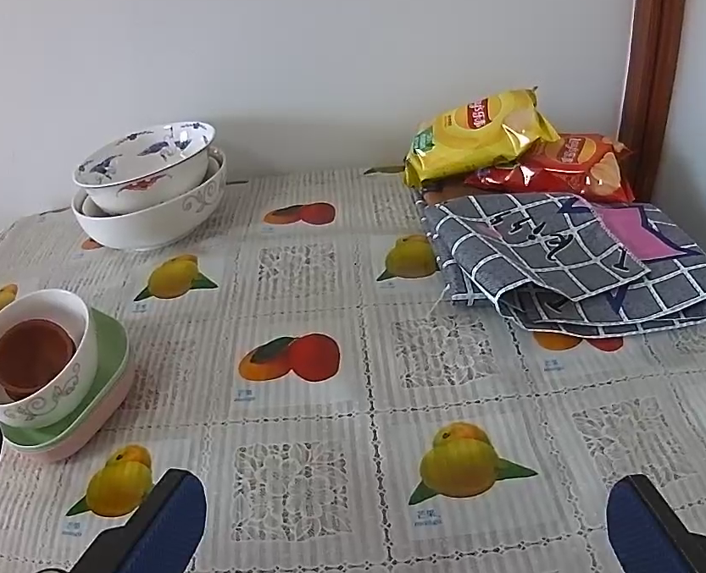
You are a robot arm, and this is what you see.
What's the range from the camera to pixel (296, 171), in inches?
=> 28.4 inches.
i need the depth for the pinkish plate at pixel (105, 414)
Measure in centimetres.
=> 37.0 centimetres.
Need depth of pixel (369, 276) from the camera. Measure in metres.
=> 0.509 metres.
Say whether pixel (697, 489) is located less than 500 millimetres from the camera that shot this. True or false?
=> True.
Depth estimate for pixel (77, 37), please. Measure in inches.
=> 22.9 inches.
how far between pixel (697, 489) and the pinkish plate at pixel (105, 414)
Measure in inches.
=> 17.6 inches.
